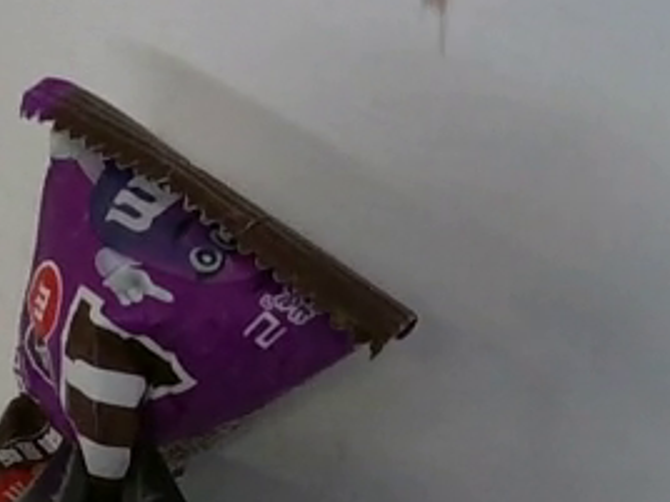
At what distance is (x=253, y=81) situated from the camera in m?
0.163

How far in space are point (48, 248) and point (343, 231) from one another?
1.80 inches

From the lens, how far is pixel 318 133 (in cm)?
15.8

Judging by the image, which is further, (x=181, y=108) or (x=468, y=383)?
(x=181, y=108)

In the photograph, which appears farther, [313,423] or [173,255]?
[313,423]

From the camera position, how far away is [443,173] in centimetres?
15.2

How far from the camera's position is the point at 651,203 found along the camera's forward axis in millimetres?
143

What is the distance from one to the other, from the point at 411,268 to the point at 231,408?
36 millimetres

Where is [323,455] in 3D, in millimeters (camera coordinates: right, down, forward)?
(-2, 31, 149)

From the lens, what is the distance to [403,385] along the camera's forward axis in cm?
14.8

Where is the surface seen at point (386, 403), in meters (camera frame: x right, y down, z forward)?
(0.007, 0.023, 0.148)

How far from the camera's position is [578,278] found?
0.144 m

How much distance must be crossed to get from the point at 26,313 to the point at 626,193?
0.280ft

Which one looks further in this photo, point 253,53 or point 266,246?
point 253,53

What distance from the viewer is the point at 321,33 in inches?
6.32

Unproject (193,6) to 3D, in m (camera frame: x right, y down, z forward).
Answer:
(-0.024, -0.041, 0.168)

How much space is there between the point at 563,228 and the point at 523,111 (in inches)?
0.71

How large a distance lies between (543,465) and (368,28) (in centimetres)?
7.1

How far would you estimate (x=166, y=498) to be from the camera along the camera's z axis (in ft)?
0.375

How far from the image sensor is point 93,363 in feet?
0.412
